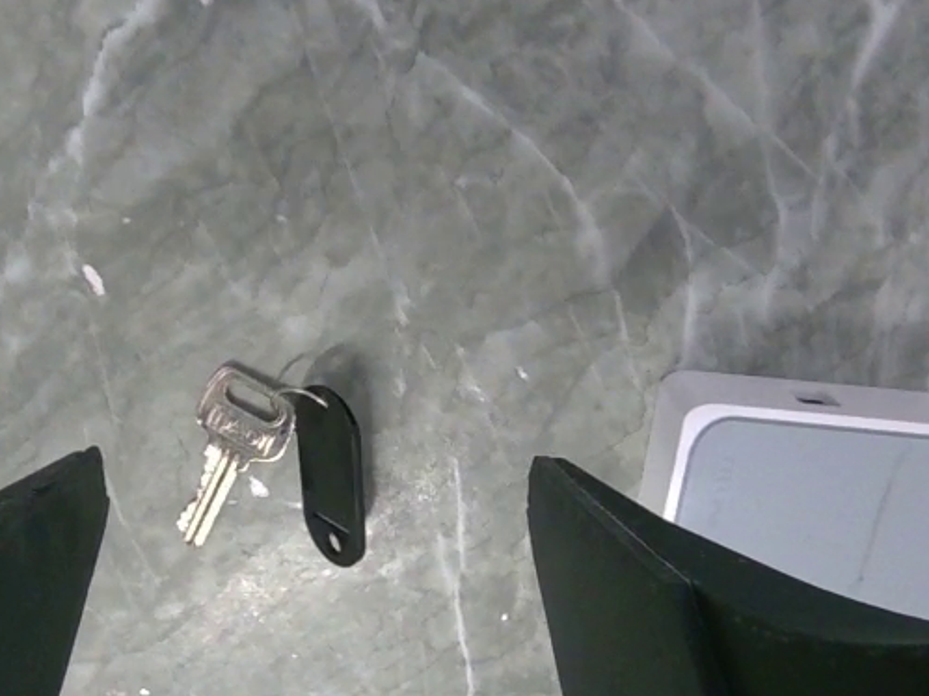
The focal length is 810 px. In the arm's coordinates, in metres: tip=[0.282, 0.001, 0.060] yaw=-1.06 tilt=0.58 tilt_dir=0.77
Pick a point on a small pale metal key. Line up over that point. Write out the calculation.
Small pale metal key: at (248, 430)
Going straight down, the gripper lands at: (360, 383)
Error right in the picture ≈ -0.029 m
Error up in the picture ≈ -0.015 m
Picture right, in the arm's axes = (cos(yaw), sin(yaw)) = (cos(-1.06), sin(-1.06)) = (0.489, -0.872)
Picture up, in the arm's axes = (-sin(yaw), cos(yaw)) = (0.872, 0.489)
Move = error right · picture right + error up · picture up = -0.029 · (0.489, -0.872) + (-0.015) · (0.872, 0.489) = (-0.027, 0.018) m
Goal = tip + move = (0.282, 0.001) + (-0.027, 0.018) = (0.255, 0.019) m
Distance to move = √((-0.027)² + 0.018²) = 0.032 m
Lined up already (within 0.02 m)? 0.032 ≥ 0.02, so no
